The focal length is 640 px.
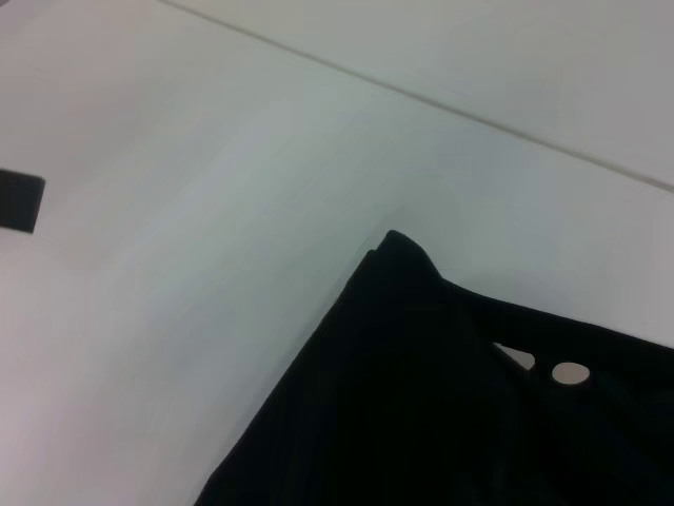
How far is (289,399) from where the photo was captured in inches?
11.11

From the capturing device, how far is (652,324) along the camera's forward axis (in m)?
0.273

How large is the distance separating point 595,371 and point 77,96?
391 mm

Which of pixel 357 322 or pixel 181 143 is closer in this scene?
pixel 357 322

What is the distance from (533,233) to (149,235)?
0.691 ft

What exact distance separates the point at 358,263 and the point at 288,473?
110 millimetres

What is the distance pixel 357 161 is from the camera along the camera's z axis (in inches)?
14.44

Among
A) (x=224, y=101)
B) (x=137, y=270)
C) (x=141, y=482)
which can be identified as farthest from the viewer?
(x=224, y=101)

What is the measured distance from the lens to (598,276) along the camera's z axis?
29.2cm

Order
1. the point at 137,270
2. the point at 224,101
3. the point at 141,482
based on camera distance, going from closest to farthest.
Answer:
1. the point at 141,482
2. the point at 137,270
3. the point at 224,101

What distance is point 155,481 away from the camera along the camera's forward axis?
27.3 centimetres

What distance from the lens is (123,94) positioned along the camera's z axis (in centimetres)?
45.4

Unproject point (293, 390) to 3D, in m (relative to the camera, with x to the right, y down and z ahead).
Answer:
(-0.022, 0.061, 0.285)

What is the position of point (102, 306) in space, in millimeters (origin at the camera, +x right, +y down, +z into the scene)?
(-127, 27, 340)

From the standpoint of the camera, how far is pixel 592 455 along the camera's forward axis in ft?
0.805

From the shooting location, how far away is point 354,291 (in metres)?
0.309

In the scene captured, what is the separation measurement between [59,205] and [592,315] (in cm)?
31.2

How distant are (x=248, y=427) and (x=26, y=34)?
42.5cm

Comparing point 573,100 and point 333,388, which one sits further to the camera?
point 573,100

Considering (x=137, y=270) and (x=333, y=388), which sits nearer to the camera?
(x=333, y=388)

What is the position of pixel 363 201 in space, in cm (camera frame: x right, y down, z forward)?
(1.1, -2.9, 34.8)

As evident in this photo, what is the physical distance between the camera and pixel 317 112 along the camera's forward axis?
15.76 inches

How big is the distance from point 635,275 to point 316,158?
0.601 ft
